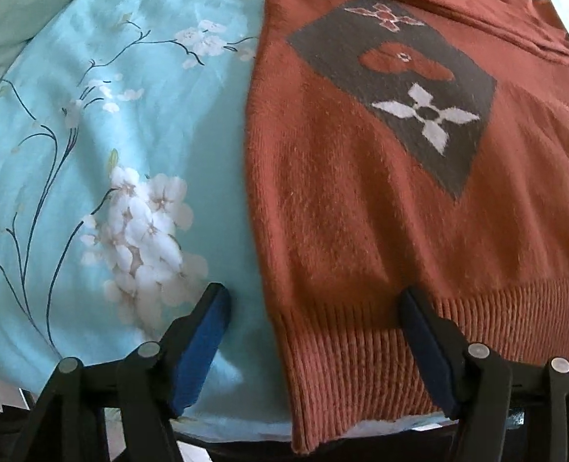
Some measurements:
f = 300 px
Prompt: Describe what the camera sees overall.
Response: A rust-orange knitted garment with a dark diamond panel and flower-like shapes lies on light blue fabric printed with white blossoms and dark branches. The black fingers of a gripper reach in from the bottom of the view.

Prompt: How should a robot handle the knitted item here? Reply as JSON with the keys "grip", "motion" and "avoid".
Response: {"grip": "pinch a fold of the fabric gently", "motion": "lift slowly and smoothly", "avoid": "snagging or stretching the knit"}

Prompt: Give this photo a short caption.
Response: Gripper over a knitted garment on floral fabric

Prompt: Camera-to-spot at pixel (79, 146) range? In millimetres, please.
Response: 141 mm

Prompt: From the camera, how far is the sweater located at (420, 185)? In millimetres, please.
Response: 133 mm

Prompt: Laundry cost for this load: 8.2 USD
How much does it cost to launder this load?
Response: Laundering this load costs 8.2 USD.

Prompt: Along the viewing direction, how far away is the bedsheet located at (74, 136)? In millimetres, please.
Response: 145 mm

